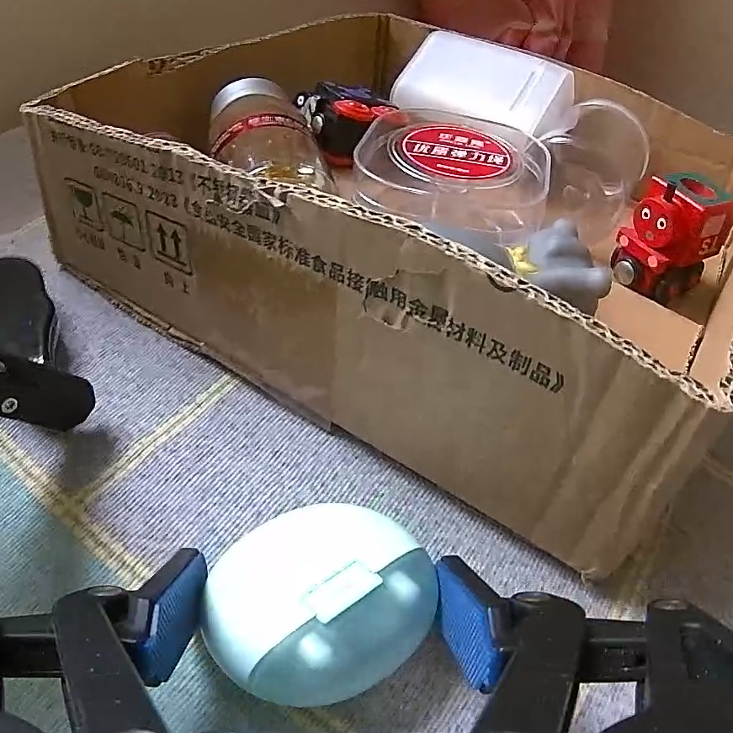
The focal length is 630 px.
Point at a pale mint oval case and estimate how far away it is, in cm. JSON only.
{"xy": [321, 601], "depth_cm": 11.6}
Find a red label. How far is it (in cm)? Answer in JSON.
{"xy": [438, 149], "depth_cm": 21.9}
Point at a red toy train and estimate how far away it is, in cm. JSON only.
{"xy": [681, 221], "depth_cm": 20.7}
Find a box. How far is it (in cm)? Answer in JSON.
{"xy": [564, 422], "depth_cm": 13.7}
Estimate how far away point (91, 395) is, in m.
0.183
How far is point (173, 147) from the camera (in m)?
0.166
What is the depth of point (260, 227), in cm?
16.2
